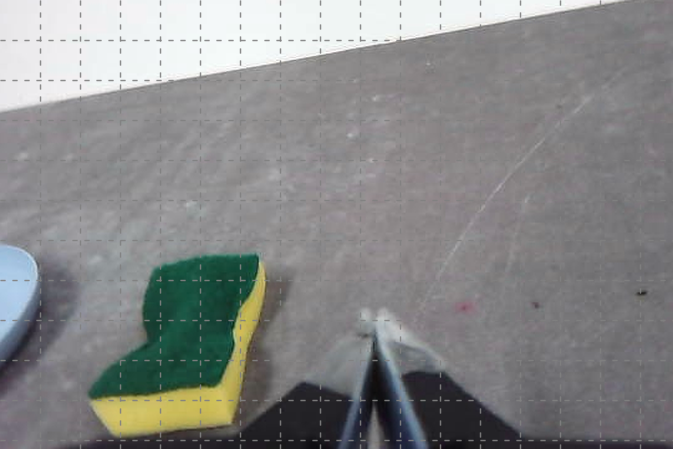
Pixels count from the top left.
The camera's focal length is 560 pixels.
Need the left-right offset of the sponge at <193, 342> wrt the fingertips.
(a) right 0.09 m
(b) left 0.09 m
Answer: b
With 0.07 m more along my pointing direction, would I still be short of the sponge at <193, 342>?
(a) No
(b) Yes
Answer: b
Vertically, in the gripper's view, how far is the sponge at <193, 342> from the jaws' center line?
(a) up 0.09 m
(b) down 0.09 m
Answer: b
